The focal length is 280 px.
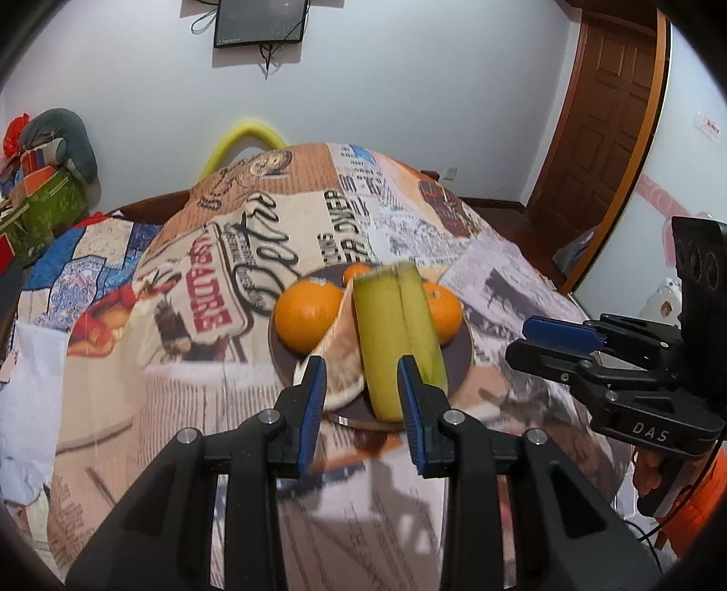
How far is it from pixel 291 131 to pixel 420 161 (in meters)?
0.797

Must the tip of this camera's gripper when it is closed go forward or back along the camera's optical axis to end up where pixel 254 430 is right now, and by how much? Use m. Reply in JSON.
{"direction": "back", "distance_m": 0.061}

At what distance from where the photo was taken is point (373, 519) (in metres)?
0.143

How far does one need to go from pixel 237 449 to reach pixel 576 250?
189.7 cm

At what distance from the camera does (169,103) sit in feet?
2.705

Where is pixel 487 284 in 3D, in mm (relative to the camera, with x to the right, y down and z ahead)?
(167, -12, 355)

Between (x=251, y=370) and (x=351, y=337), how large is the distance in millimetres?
92

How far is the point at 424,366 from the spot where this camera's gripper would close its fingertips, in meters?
0.089

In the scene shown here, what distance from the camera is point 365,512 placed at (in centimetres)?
14.8

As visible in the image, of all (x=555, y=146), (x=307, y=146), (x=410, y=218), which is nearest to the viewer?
(x=410, y=218)

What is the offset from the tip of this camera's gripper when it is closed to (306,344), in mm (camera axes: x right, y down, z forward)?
(-47, 6, 86)

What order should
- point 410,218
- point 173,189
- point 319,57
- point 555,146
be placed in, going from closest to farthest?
point 410,218
point 319,57
point 173,189
point 555,146

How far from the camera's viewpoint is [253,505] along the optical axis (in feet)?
0.146

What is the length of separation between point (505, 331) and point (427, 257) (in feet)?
0.497

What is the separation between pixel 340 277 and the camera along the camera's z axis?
305 mm

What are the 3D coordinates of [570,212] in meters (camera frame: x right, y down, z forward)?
(1.537, -0.607, 1.614)

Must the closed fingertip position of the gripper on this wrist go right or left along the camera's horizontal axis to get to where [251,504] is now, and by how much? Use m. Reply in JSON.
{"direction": "left", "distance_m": 0.025}

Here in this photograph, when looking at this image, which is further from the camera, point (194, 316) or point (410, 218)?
point (410, 218)

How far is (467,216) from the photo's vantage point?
0.584 metres

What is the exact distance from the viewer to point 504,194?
200.1 centimetres

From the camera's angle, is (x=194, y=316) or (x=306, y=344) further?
(x=194, y=316)

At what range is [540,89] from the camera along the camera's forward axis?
4.315ft

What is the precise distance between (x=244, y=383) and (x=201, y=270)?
15.1cm

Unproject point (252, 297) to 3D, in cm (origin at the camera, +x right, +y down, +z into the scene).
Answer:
(-11.9, 0.4, 28.0)

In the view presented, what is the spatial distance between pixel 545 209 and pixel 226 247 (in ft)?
7.547

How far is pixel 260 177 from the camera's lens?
474mm
